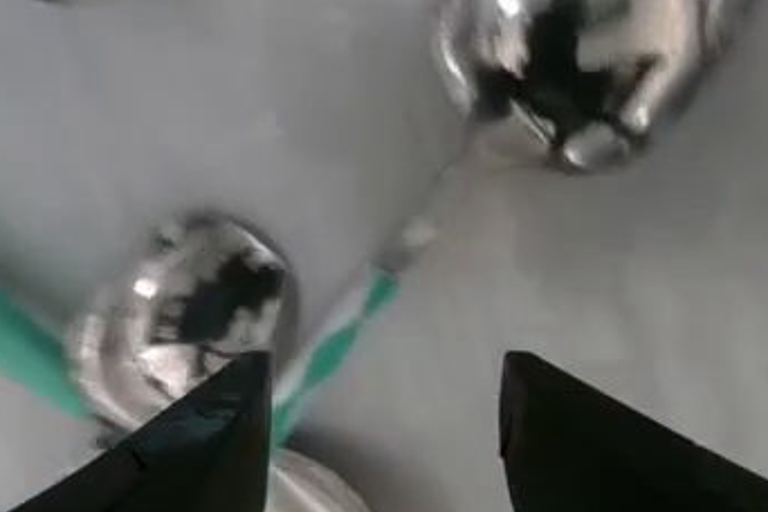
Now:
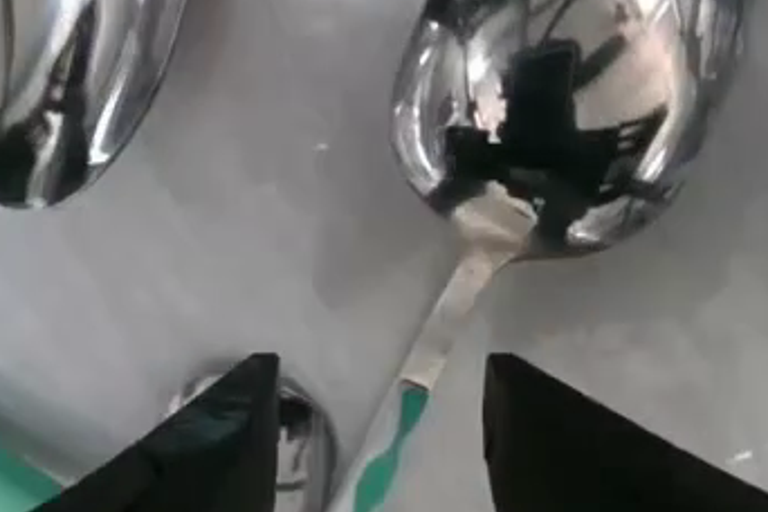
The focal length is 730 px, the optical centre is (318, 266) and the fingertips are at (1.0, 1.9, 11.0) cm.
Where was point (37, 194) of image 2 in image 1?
out of view
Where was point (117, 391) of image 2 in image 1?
[93, 225]
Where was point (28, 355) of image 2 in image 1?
[9, 176]
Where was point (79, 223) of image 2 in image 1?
[84, 34]
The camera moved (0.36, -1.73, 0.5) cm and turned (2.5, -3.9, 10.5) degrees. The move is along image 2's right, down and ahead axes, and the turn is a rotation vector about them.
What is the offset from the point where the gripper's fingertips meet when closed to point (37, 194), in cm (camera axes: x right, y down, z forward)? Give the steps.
Match in image 1: out of view, so can't triangulate
Depth: about 10.4 cm
Right of the camera = (x - centre x) * depth / focal length = (37 - 318) * 10.4 / 730 = -4.0 cm
Down from the camera = (y - centre y) * depth / focal length = (194 - 266) * 10.4 / 730 = -1.0 cm
Offset = (right, down, depth) - fingertips = (-4.0, -1.0, 10.4) - (1.0, 1.9, 11.0) = (-5.0, -2.9, -0.6) cm
Is that point where the fingertips would close? no
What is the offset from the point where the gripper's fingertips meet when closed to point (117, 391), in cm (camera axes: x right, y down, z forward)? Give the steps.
Match in image 1: (93, 225)
Lens distortion: small
Corrected for the turn = (93, 225) rotated by (-2.5, 3.9, -10.5) degrees = (145, 294)
Parallax in y = 294 - 391 = -97 px
Pixels from centre = 294 - 266 = 28 px
Depth = (focal length * move down - pixels from centre * move ahead) / parallax = (730 * (-1.73) - 28 * 0.5) / (-97) = (-1262.9 - 14) / (-97) = -1276.9 / (-97) = 13.2 cm
Right of the camera = (x - centre x) * depth / focal length = (117 - 318) * 13.2 / 730 = -3.6 cm
Down from the camera = (y - centre y) * depth / focal length = (391 - 266) * 13.2 / 730 = 2.3 cm
Offset = (right, down, depth) - fingertips = (-3.6, 2.3, 13.2) - (1.0, 1.9, 11.0) = (-4.6, 0.4, 2.2) cm
Is that point where the fingertips would close? no
